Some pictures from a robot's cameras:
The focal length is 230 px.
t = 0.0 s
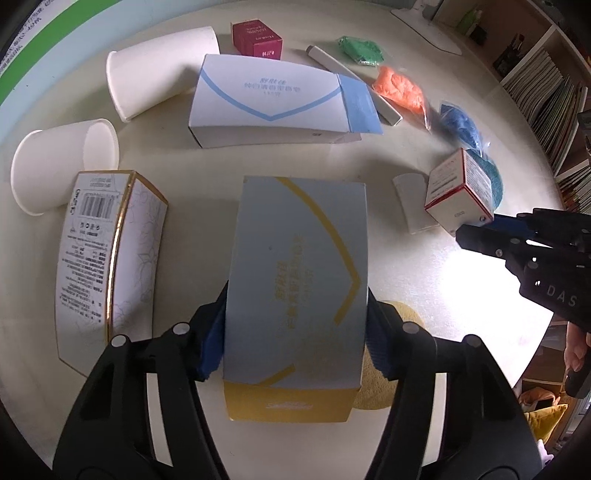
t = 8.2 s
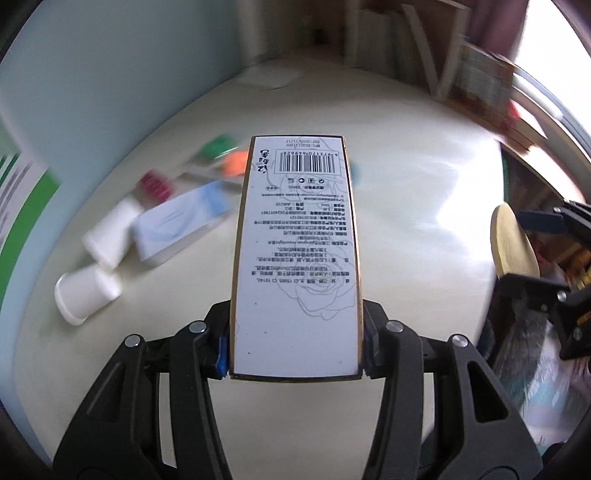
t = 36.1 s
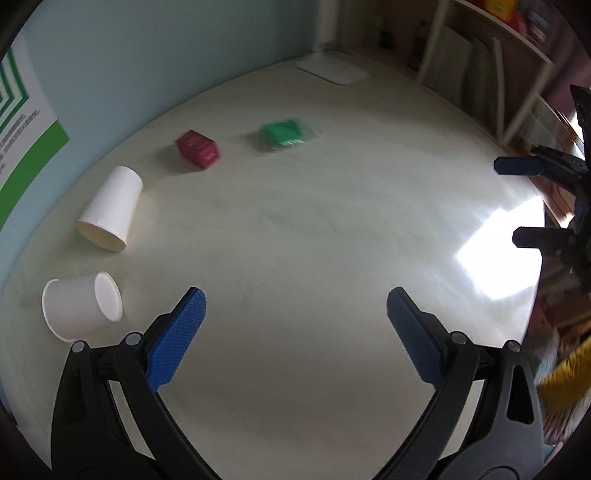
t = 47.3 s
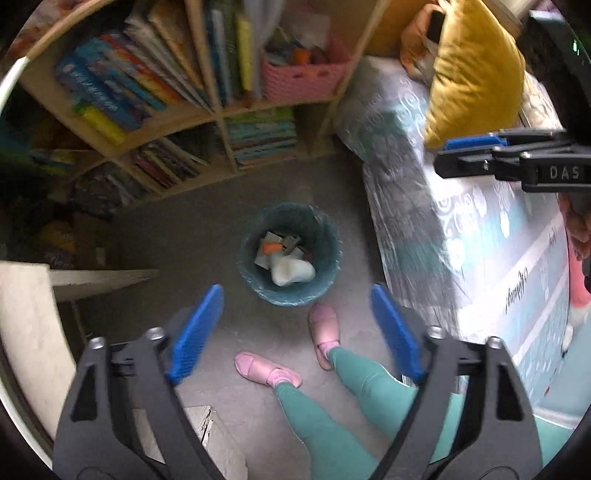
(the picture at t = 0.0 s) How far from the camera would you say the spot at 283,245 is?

~3.9 in

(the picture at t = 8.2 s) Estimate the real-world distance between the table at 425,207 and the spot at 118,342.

~17.5 in

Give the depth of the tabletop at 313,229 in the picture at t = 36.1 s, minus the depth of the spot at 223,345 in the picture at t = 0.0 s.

5.6 in

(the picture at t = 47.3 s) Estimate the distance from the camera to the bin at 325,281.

~21.8 in

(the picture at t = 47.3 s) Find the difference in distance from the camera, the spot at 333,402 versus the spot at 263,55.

~16.2 in

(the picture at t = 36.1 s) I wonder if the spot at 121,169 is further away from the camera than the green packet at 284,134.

no

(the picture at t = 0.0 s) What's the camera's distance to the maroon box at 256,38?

~6.6 in

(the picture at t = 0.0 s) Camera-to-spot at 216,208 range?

~5.6 in

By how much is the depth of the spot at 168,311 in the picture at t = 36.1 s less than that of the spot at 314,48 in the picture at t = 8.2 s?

16.7 in

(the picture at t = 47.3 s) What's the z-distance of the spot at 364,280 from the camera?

~32.5 in

